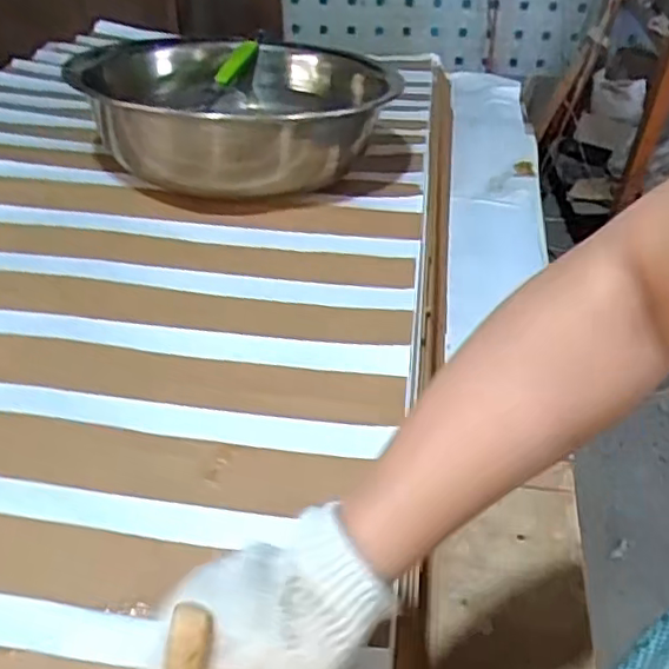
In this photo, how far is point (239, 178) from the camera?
76.6 centimetres

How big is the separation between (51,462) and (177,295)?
21.5 cm

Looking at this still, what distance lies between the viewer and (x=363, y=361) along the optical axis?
0.621 m

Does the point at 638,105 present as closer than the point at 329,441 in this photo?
No

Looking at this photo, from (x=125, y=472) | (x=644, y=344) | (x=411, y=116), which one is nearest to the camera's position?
(x=644, y=344)

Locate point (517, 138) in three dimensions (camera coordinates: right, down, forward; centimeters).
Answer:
(32.6, -34.9, 126.0)

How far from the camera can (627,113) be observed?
185.5 centimetres

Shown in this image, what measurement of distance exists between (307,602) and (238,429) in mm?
265

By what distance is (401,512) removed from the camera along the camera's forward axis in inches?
12.44

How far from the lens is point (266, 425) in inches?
22.25

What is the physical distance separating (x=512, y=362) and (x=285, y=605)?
0.495 feet

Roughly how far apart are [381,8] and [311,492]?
5.755 feet

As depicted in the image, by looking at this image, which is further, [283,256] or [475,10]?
[475,10]

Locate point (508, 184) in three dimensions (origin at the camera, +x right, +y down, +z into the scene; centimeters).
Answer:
(28.2, -24.4, 115.2)

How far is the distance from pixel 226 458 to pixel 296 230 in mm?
307

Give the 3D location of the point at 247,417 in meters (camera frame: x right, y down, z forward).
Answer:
(-0.070, 0.067, 0.569)

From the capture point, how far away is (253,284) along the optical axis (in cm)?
69.4

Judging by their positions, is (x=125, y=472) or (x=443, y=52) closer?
(x=125, y=472)

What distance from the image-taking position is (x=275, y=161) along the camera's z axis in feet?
2.472

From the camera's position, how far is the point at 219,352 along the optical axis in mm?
632

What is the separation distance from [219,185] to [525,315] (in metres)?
0.507

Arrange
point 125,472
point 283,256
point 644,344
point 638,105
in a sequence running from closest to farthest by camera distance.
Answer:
1. point 644,344
2. point 125,472
3. point 283,256
4. point 638,105

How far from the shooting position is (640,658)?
424 mm
